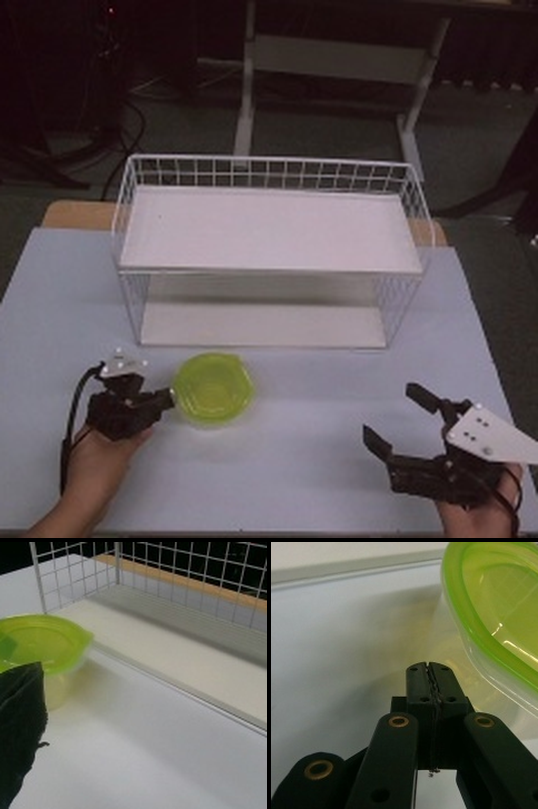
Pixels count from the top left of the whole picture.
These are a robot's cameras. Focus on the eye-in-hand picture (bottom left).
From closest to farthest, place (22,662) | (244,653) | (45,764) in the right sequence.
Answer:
(45,764)
(22,662)
(244,653)

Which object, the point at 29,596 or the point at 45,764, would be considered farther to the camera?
the point at 29,596

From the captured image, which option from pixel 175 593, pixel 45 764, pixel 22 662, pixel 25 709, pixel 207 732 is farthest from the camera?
pixel 175 593

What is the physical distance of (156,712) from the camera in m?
0.317

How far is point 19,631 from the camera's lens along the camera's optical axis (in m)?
0.336

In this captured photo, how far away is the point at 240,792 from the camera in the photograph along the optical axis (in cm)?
24.7

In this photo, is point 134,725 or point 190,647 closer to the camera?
point 134,725

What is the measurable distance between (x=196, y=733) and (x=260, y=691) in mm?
83

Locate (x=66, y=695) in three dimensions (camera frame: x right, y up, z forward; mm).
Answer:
(-70, -21, 333)

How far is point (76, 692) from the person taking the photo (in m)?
0.339

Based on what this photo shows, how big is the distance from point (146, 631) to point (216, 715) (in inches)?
5.98

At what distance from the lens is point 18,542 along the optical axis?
2.508 feet

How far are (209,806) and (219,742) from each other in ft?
0.211

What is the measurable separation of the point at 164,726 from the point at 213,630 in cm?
17.5

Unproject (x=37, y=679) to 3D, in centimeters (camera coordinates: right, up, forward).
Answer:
(-2.6, -0.1, 8.6)

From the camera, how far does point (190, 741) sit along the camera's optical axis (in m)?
0.287

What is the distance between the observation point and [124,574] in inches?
23.48

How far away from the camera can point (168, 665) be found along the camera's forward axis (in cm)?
35.5

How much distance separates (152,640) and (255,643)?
128mm

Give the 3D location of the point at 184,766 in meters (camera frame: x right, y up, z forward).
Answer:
(0.043, -0.075, 0.266)

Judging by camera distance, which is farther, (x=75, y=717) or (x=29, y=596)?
(x=29, y=596)

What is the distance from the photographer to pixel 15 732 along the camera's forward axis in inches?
2.93
